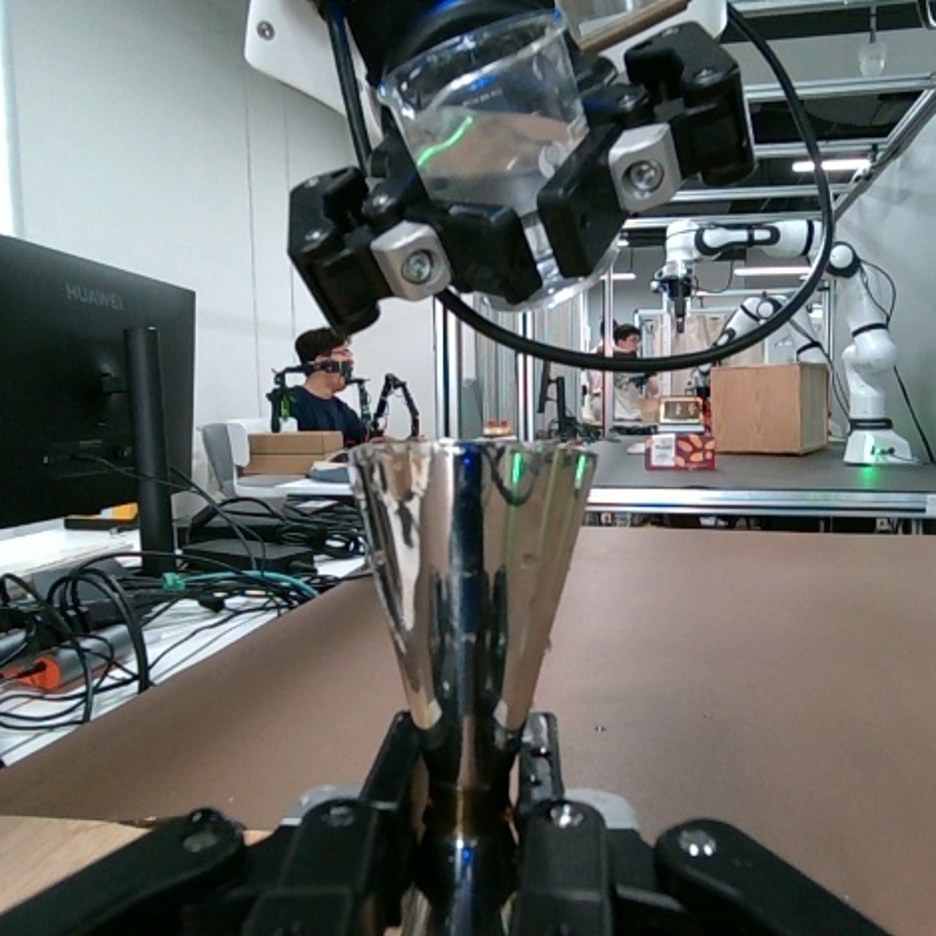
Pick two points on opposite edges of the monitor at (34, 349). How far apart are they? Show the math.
Physical size ≈ 31.7 cm
Opposite edges: (32, 521), (36, 246)
Size in the image = √((36 − 32)² + (521 − 246)²) = 275 px
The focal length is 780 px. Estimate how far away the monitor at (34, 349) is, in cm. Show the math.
Distance = focal length × physical size ÷ size in the image = 780 × 31.7 ÷ 275 = 89.9 cm
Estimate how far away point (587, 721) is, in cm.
57.2
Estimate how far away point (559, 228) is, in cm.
23.9
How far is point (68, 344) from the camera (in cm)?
93.5
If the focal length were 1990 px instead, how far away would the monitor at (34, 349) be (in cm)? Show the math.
Distance = focal length × physical size ÷ size in the image = 1990 × 31.7 ÷ 275 = 229.4 cm
